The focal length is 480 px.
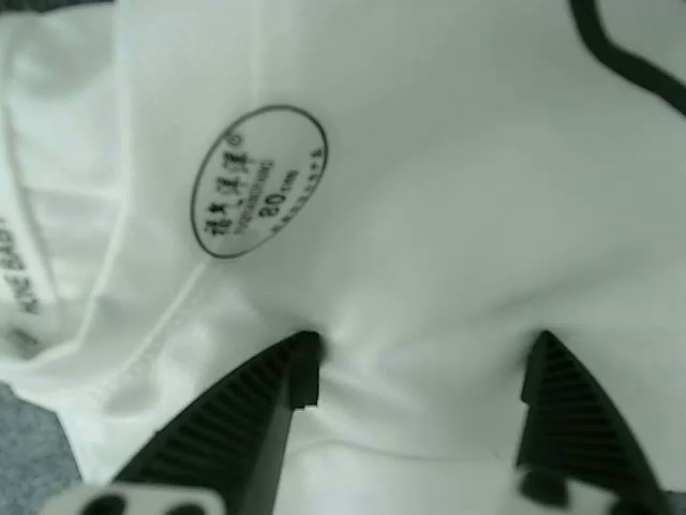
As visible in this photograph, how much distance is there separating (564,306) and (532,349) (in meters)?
0.016

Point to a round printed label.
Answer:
(259,180)

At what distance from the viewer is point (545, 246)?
128 millimetres

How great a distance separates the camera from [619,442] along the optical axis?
0.105 m

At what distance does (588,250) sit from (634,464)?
54mm

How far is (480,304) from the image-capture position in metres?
0.139

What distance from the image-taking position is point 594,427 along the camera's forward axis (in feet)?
0.360

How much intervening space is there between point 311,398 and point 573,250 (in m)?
0.082

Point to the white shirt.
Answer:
(450,203)

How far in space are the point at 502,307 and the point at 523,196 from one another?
0.034 meters

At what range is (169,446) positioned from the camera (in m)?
0.103

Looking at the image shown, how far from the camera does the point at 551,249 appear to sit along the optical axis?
129mm

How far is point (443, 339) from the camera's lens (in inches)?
5.72

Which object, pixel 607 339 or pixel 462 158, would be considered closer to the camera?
pixel 462 158

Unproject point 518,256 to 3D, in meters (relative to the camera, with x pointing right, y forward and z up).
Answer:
(0.047, 0.130, 0.000)

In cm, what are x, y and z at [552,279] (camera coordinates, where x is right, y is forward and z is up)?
(5.8, 13.4, -0.6)

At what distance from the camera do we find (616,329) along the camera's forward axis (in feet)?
0.468
